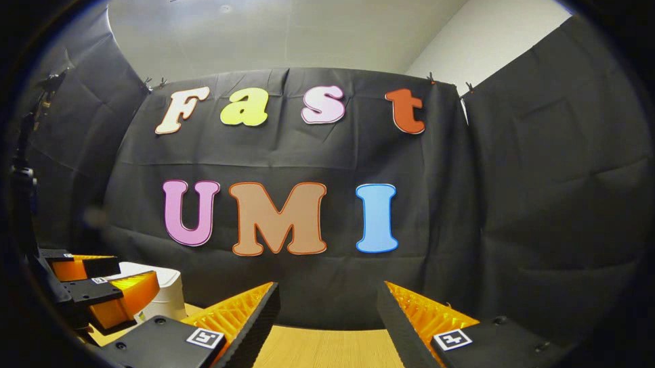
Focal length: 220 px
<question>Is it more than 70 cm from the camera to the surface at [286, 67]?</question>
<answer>yes</answer>
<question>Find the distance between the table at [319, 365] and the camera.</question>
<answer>approximately 0.390 m</answer>
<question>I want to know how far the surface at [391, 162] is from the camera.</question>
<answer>approximately 0.838 m</answer>
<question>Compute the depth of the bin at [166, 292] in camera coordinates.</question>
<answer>approximately 0.313 m</answer>
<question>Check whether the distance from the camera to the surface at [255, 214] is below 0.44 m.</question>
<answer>no</answer>
